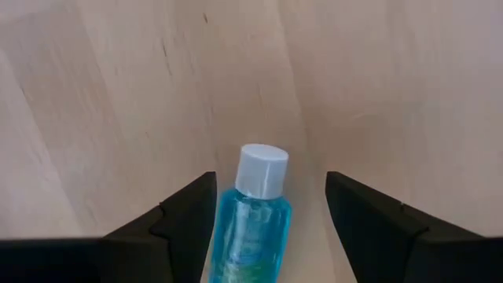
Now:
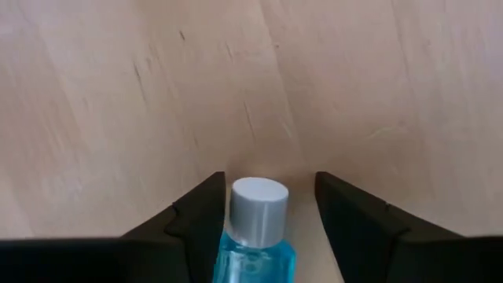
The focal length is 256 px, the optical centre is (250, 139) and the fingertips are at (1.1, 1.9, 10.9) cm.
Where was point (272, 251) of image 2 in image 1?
[272, 203]
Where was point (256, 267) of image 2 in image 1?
[258, 215]
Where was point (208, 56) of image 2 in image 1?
[227, 37]
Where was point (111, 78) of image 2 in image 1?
[141, 52]
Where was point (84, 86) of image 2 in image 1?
[117, 59]
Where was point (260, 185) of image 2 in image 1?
[264, 149]
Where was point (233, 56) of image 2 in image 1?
[249, 38]
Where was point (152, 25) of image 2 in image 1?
[180, 8]
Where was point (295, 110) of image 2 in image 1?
[299, 91]
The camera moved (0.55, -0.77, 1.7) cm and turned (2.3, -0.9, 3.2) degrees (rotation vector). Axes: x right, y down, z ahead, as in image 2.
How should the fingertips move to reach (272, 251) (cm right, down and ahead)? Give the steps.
In image 1: (272, 203)
Lens distortion: small
Without the rotation = (272, 203) rotated by (-2.3, 0.9, -3.2) degrees = (280, 213)
Parallax in y = 213 - 251 = -38 px
Pixels from centre = 213 - 139 = 74 px
Depth = (focal length × move down - pixels from centre × move ahead) / parallax = (256 × (-0.77) - 74 × 1.7) / (-38) = (-197.12 - 125.8) / (-38) = -322.92 / (-38) = 8.5 cm
Right of the camera = (x - centre x) × depth / focal length = (272 - 250) × 8.5 / 256 = 0.7 cm
Down from the camera = (y - centre y) × depth / focal length = (251 - 139) × 8.5 / 256 = 3.7 cm
Offset = (right, down, depth) - fingertips = (0.7, 3.7, 8.5) - (1.1, 1.9, 10.9) = (-0.4, 1.8, -2.4) cm
Between the fingers? maybe
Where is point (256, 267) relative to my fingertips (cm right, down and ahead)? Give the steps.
In image 1: (258, 215)
Lens distortion: small
Without the rotation = (258, 215) rotated by (-2.3, 0.9, -3.2) degrees = (267, 226)
Parallax in y = 226 - 267 = -41 px
Pixels from centre = 226 - 139 = 87 px
Depth = (focal length × move down - pixels from centre × move ahead) / parallax = (256 × (-0.77) - 87 × 1.7) / (-41) = (-197.12 - 147.9) / (-41) = -345.02 / (-41) = 8.4 cm
Right of the camera = (x - centre x) × depth / focal length = (256 - 250) × 8.4 / 256 = 0.2 cm
Down from the camera = (y - centre y) × depth / focal length = (267 - 139) × 8.4 / 256 = 4.2 cm
Offset = (right, down, depth) - fingertips = (0.2, 4.2, 8.4) - (1.1, 1.9, 10.9) = (-0.9, 2.3, -2.5) cm
Between the fingers? maybe
